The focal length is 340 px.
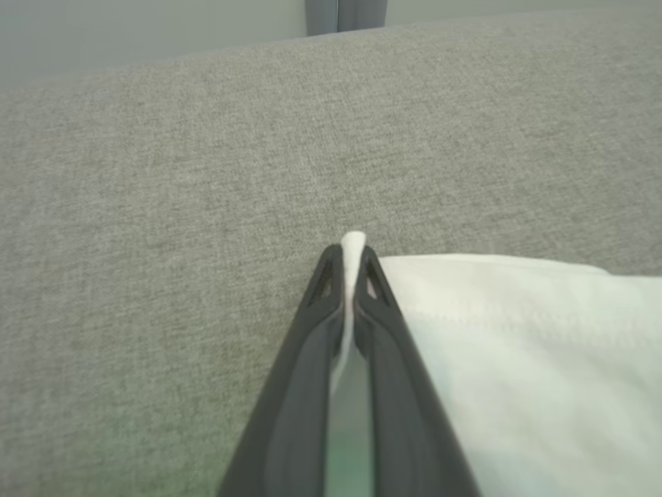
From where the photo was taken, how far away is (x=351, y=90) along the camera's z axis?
5.15 inches

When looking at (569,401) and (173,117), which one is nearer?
(569,401)

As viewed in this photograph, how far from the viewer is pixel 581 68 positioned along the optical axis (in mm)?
138

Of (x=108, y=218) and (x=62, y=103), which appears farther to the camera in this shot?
(x=62, y=103)

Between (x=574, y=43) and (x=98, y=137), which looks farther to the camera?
(x=574, y=43)

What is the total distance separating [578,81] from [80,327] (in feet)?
0.662

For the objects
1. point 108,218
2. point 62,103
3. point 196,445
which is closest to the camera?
point 196,445

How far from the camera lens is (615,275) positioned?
97 millimetres

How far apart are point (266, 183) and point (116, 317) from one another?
58 mm

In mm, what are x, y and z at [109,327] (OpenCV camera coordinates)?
(-60, 22, 93)

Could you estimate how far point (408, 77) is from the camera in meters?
0.134

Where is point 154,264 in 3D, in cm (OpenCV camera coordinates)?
(-5.2, 0.5, 10.0)

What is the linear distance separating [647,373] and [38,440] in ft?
0.519

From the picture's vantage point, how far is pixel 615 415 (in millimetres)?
82

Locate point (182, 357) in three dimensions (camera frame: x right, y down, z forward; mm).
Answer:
(-39, 29, 89)

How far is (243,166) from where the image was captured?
0.114 m

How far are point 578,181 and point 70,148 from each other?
0.590 ft

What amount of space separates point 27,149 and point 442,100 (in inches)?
6.16

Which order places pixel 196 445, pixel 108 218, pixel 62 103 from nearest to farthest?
1. pixel 196 445
2. pixel 108 218
3. pixel 62 103

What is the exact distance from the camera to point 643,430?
0.265 feet

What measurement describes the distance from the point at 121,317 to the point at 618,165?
0.170 metres

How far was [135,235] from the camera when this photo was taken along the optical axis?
0.103m

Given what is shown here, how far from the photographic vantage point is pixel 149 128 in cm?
12.2
